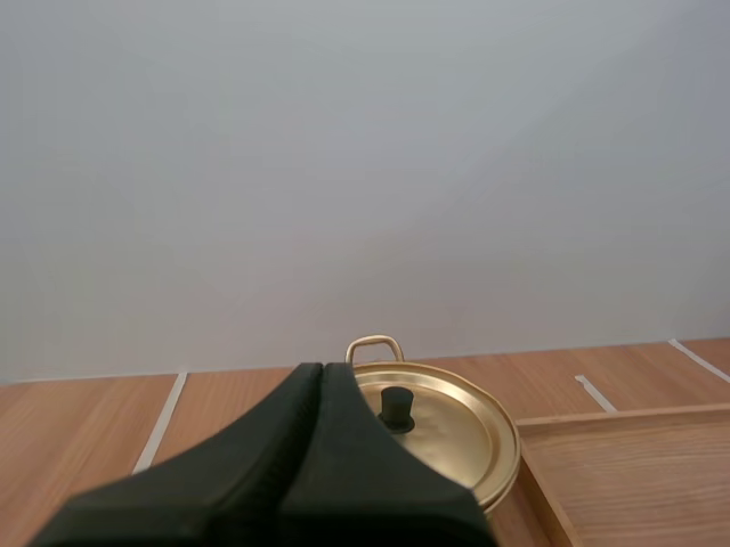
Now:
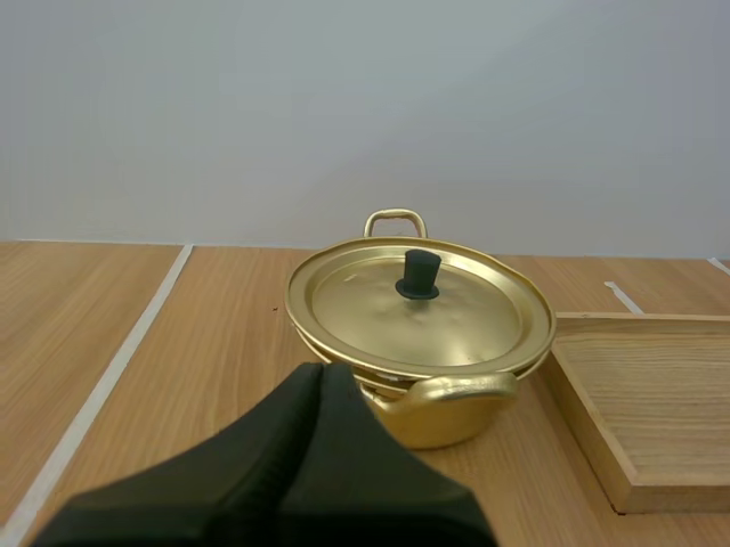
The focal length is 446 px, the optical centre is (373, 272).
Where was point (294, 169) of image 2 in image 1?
[279, 297]
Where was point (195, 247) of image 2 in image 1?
[189, 375]
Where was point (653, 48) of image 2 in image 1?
[583, 172]
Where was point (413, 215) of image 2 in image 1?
[389, 340]
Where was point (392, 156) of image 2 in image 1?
[368, 279]
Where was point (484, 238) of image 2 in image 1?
[459, 342]
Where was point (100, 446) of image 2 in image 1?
out of view
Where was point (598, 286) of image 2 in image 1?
[569, 381]
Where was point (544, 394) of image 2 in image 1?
[524, 507]
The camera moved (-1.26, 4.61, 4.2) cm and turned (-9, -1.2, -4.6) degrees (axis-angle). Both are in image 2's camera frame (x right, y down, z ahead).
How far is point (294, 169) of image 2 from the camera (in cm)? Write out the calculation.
In image 1: (279, 297)
Lens distortion: small
With the camera's turn undone = (279, 297) rotated by (9, 1.2, 4.6) degrees = (289, 220)
Parallax in y = 220 - 169 = 51 px
Pixels from centre = 220 - 272 = -52 px
Depth = (focal length · move down - pixels from centre · move ahead) / parallax = (446 · 4.61 - (-52) · 4.2) / 51 = (2056.06 - (-218.4)) / 51 = 2274.46 / 51 = 44.6 cm
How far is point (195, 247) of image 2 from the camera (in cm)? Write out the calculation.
In image 1: (189, 375)
Lens distortion: small
With the camera's turn undone = (189, 375) rotated by (9, 1.2, 4.6) degrees = (199, 289)
Parallax in y = 289 - 247 = 42 px
Pixels from centre = 289 - 272 = 17 px
Depth = (focal length · move down - pixels from centre · move ahead) / parallax = (446 · 4.61 - 17 · 4.2) / 42 = (2056.06 - 71.4) / 42 = 1984.66 / 42 = 47.3 cm
